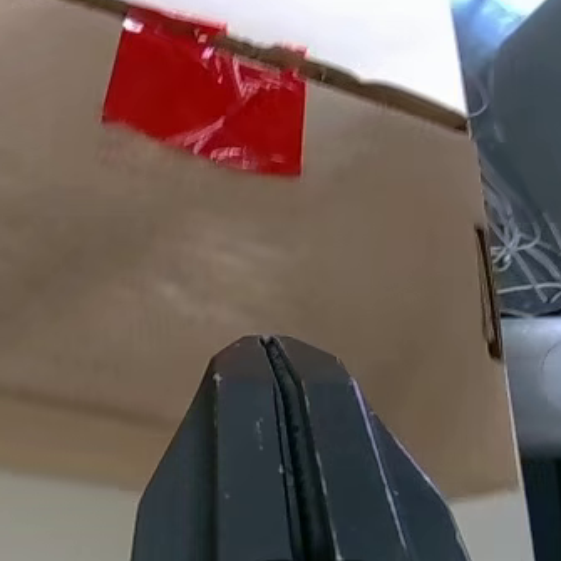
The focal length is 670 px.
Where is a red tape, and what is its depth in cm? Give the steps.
Pixel: (203, 92)
Endpoints: (113, 68), (303, 116)
Apparent size = √((303 − 113)² + (116 − 68)²) = 196 px
Real size ≈ 3.7 cm
Distance from the camera = focal length × real size ÷ apparent size = 670 × 3.7 ÷ 196 = 12.6 cm
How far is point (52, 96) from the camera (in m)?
0.116
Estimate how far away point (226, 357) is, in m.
0.100
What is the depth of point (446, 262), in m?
0.127
